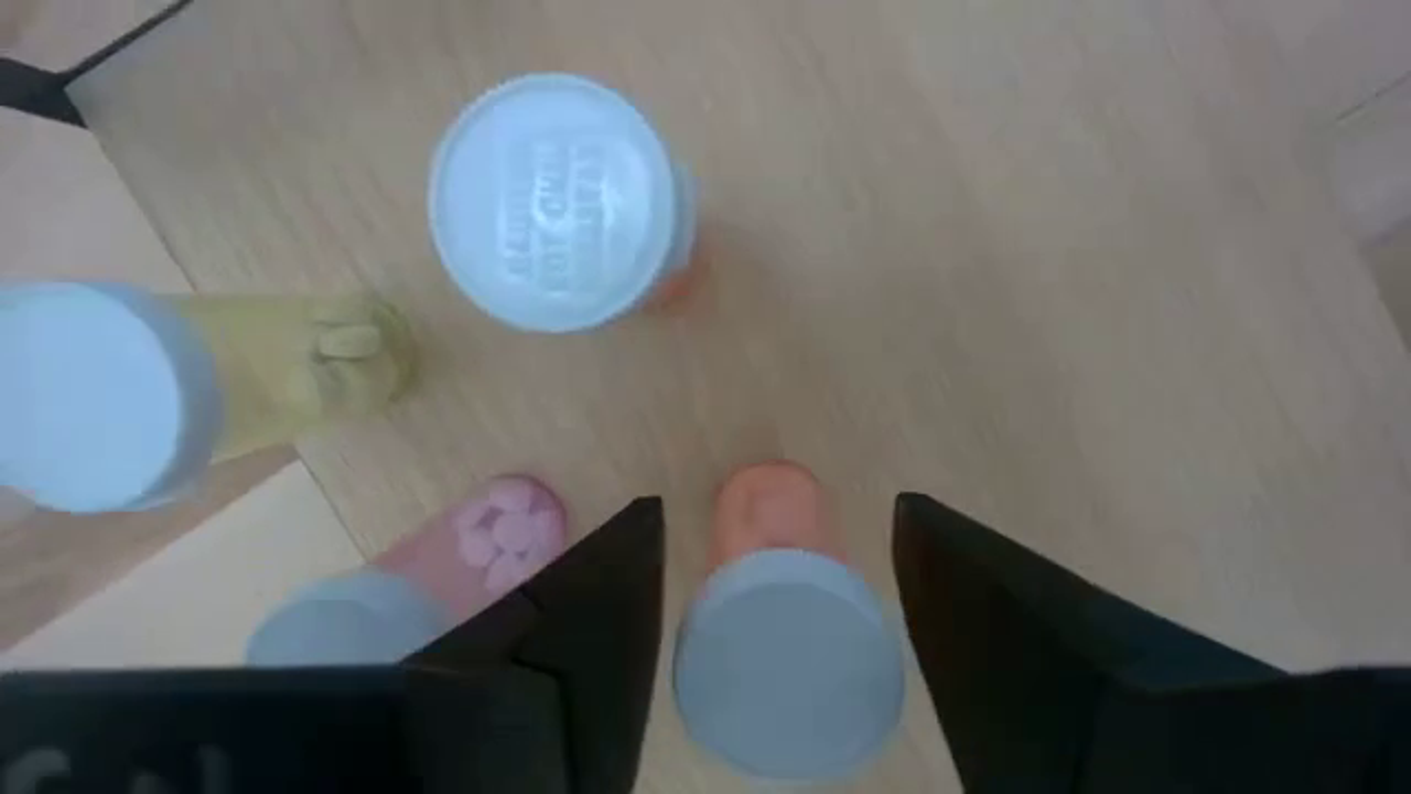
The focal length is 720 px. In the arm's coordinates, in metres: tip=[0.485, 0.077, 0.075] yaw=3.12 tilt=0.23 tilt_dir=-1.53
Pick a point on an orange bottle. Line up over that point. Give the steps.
Orange bottle: at (783, 640)
Spot straight below the gripper: (778, 528)
Gap right in the picture ~ -0.002 m
Gap up in the picture ~ -0.002 m
Picture right, in the arm's axes = (cos(yaw), sin(yaw)) = (cos(3.12), sin(3.12)) = (-1.000, 0.022)
Picture up, in the arm's axes = (-sin(yaw), cos(yaw)) = (-0.022, -1.000)
Move = gap right * picture right + gap up * picture up = -0.002 * (-1.000, 0.022) + (-0.002) * (-0.022, -1.000) = (0.002, 0.002) m
Target = tip + move = (0.485, 0.077) + (0.002, 0.002) = (0.487, 0.079) m
Length of the move = sqrt(0.002**2 + 0.002**2) = 0.003 m
Lined up already (within 0.02 m)? 0.003 < 0.02, so yes
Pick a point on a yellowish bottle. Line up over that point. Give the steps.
Yellowish bottle: at (157, 389)
Spot straight below the gripper: (778, 528)
Gap right in the picture ~ -0.070 m
Gap up in the picture ~ 0.025 m
Picture right, in the arm's axes = (cos(yaw), sin(yaw)) = (cos(3.12), sin(3.12)) = (-1.000, 0.022)
Picture up, in the arm's axes = (-sin(yaw), cos(yaw)) = (-0.022, -1.000)
Move = gap right * picture right + gap up * picture up = -0.070 * (-1.000, 0.022) + 0.025 * (-0.022, -1.000) = (0.069, -0.027) m
Target = tip + move = (0.485, 0.077) + (0.069, -0.027) = (0.554, 0.050) m
Length of the move = sqrt(0.069**2 + (-0.027)**2) = 0.074 m
Lined up already (within 0.02 m)? 0.074 >= 0.02, so no
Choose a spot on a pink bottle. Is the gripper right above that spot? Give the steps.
Pink bottle: at (453, 574)
Spot straight below the gripper: (778, 528)
Gap right in the picture ~ -0.044 m
Gap up in the picture ~ -0.001 m
Picture right, in the arm's axes = (cos(yaw), sin(yaw)) = (cos(3.12), sin(3.12)) = (-1.000, 0.022)
Picture up, in the arm's axes = (-sin(yaw), cos(yaw)) = (-0.022, -1.000)
Move = gap right * picture right + gap up * picture up = -0.044 * (-1.000, 0.022) + (-0.001) * (-0.022, -1.000) = (0.044, 0.000) m
Target = tip + move = (0.485, 0.077) + (0.044, 0.000) = (0.529, 0.077) m
Length of the move = sqrt(0.044**2 + 0.000**2) = 0.044 m
Lined up (within 0.02 m)? 0.044 >= 0.02, so no
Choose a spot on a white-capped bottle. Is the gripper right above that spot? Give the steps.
White-capped bottle: at (554, 206)
Spot straight below the gripper: (778, 528)
Gap right in the picture ~ -0.025 m
Gap up in the picture ~ 0.042 m
Picture right, in the arm's axes = (cos(yaw), sin(yaw)) = (cos(3.12), sin(3.12)) = (-1.000, 0.022)
Picture up, in the arm's axes = (-sin(yaw), cos(yaw)) = (-0.022, -1.000)
Move = gap right * picture right + gap up * picture up = -0.025 * (-1.000, 0.022) + 0.042 * (-0.022, -1.000) = (0.024, -0.043) m
Target = tip + move = (0.485, 0.077) + (0.024, -0.043) = (0.509, 0.034) m
Length of the move = sqrt(0.024**2 + (-0.043)**2) = 0.049 m
Lined up (within 0.02 m)? 0.049 >= 0.02, so no
